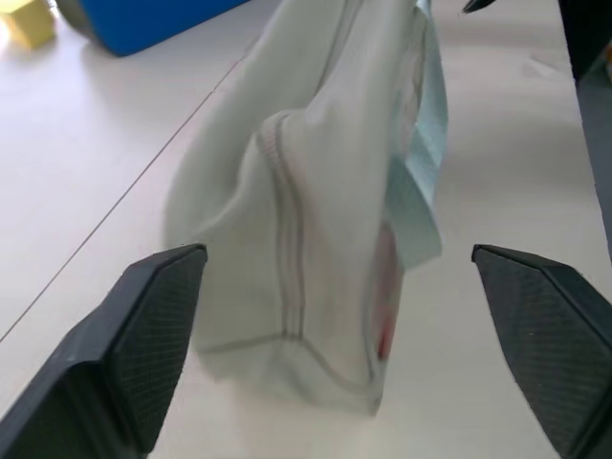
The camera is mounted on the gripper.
Prompt: Is the camera closer to the point at x=402, y=56 than to the point at x=572, y=413?
Response: no

Prompt: I'd like to know the distance between the point at x=402, y=56 and the point at x=572, y=413. Measure in cm. Answer in a sentence.
Response: The segment joining the point at x=402, y=56 and the point at x=572, y=413 has a length of 10.6 cm.

Prompt: What's the range from the camera to the point at x=94, y=29? Measure in cm. Answer in a sentence.
Response: The camera is separated from the point at x=94, y=29 by 45.4 cm.

Prompt: I'm checking: the point at x=185, y=303 further than 6 cm from the camera?
Response: yes

